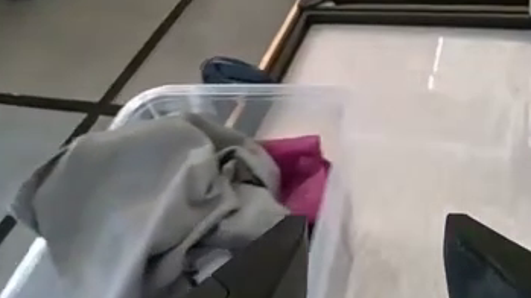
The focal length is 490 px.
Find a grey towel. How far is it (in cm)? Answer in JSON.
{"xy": [148, 199], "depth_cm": 30.2}
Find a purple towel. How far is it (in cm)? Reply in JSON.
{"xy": [294, 151], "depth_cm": 35.9}
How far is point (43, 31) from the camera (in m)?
2.719
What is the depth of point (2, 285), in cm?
161.4
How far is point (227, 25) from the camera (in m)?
2.411
